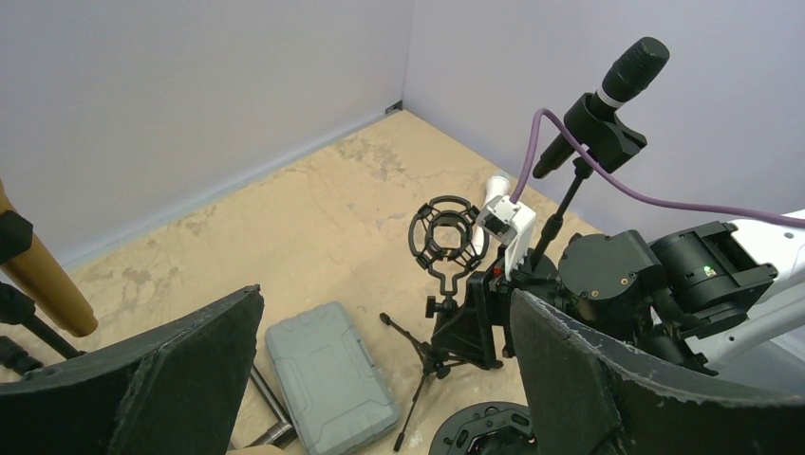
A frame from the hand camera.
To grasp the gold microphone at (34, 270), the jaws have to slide left.
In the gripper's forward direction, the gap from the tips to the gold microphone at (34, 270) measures 0.126 meters.
